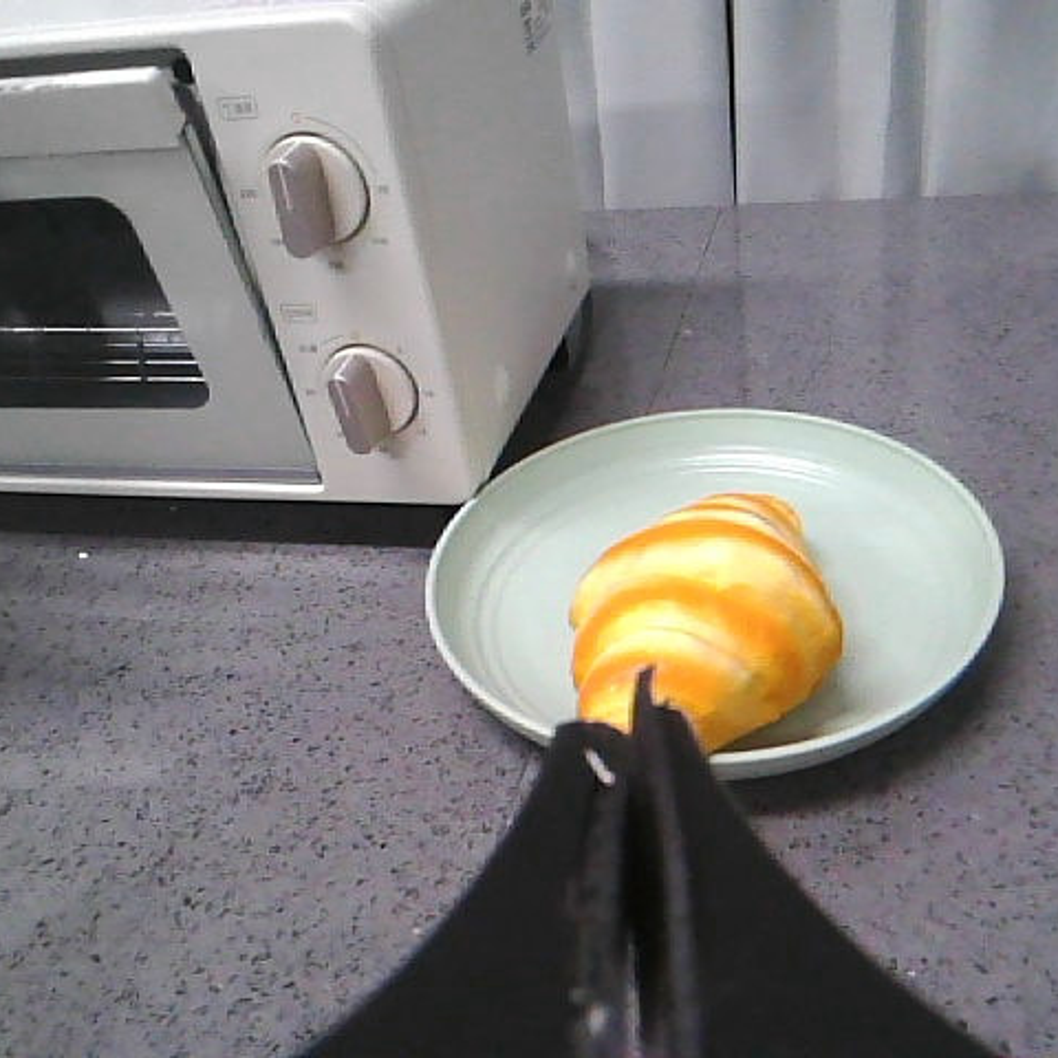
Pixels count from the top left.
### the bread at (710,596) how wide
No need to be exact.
8 centimeters

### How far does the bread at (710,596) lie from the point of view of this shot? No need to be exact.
30 centimeters

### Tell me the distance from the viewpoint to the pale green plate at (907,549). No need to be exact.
39 centimeters

